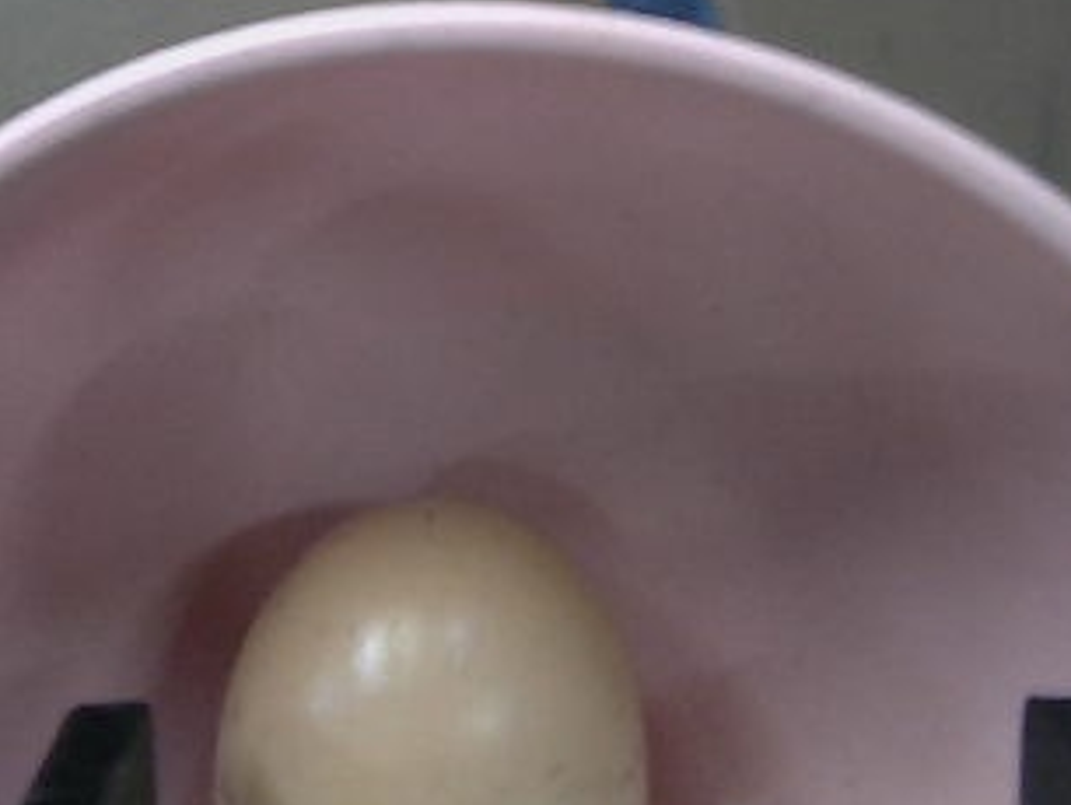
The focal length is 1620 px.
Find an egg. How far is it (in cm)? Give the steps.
Position in the image: (432, 740)
Opposite edges: (218, 756), (645, 756)
Apparent size = 645 - 218 = 427 px
Real size ≈ 4.1 cm
Depth = focal length · real size / apparent size = 1620 · 4.1 / 427 = 15.6 cm
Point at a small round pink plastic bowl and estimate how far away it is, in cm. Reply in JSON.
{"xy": [890, 460], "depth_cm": 16.0}
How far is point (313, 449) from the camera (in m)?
0.175
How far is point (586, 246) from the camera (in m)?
0.160
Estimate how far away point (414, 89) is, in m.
0.131
